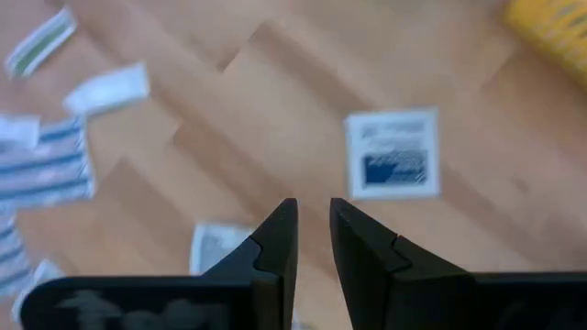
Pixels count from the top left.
<question>If this photo were flipped left-to-right, would the blue-printed packet seen at [392, 137] be to the left or right of the white oblong packet seen at [116, 88]?
A. left
B. right</question>
<answer>A</answer>
<question>To find the blue-printed packet seen at [392, 137] in the image after spotting the striped packet seen at [49, 36], should I look right or left?
A. right
B. left</question>
<answer>A</answer>
